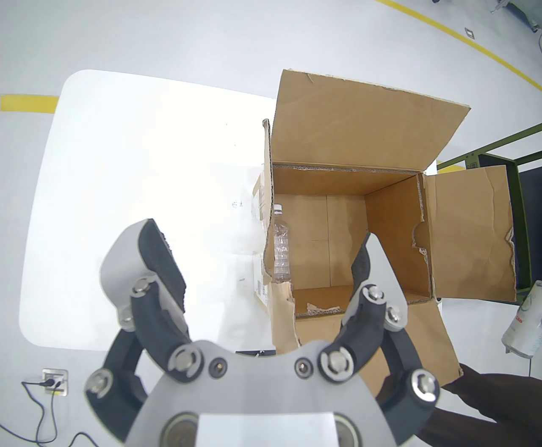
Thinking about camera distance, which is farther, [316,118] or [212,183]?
[212,183]

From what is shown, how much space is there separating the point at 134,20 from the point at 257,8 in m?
0.77

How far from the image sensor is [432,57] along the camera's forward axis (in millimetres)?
1554

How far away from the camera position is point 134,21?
1054 mm

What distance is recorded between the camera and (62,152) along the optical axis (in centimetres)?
39.1

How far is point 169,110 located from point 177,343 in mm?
519

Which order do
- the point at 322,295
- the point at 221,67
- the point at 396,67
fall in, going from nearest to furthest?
the point at 322,295
the point at 221,67
the point at 396,67

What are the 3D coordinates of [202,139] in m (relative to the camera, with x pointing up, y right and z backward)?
(0.196, -0.140, -0.454)

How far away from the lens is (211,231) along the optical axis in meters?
0.44

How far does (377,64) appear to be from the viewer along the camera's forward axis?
1400mm

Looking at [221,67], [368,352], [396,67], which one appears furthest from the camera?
[396,67]

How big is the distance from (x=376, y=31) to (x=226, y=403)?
7.471 ft

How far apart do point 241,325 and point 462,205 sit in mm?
478

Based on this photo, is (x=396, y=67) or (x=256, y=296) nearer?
(x=256, y=296)

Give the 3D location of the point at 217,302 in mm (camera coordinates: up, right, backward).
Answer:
(-161, -97, -425)

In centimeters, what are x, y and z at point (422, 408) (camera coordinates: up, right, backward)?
(-5.7, 4.9, -5.6)

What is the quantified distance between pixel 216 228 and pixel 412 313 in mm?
394

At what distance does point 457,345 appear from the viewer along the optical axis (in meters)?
1.25

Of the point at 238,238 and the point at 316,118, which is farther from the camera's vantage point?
the point at 238,238

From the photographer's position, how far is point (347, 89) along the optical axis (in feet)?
0.79

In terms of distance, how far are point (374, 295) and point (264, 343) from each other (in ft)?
1.38

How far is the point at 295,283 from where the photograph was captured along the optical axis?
0.46 m

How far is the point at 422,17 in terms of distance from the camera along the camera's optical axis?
1.61 meters
